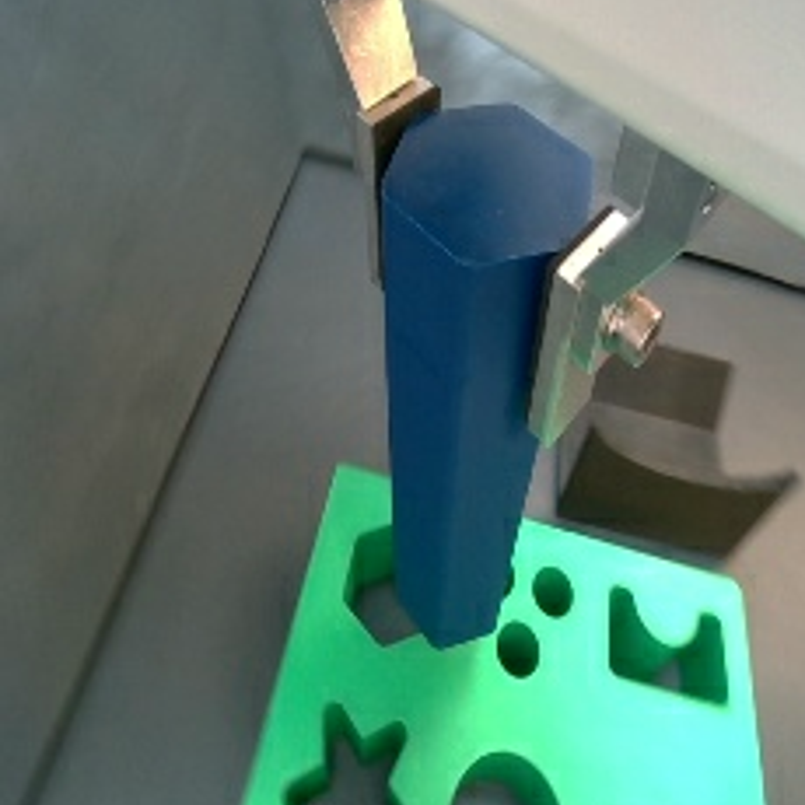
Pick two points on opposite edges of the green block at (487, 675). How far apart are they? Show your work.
Physical size: about 23.4 cm
Edges: (281, 675), (747, 675)
Apparent size = 747 - 281 = 466 px
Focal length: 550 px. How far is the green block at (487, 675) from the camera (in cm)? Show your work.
Depth = focal length * physical size / apparent size = 550 * 23.4 / 466 = 27.6 cm
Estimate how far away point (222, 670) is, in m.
0.301
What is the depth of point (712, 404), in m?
0.406
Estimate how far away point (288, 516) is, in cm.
34.6
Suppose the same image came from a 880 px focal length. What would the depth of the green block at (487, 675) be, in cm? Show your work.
Depth = focal length * physical size / apparent size = 880 * 23.4 / 466 = 44.2 cm
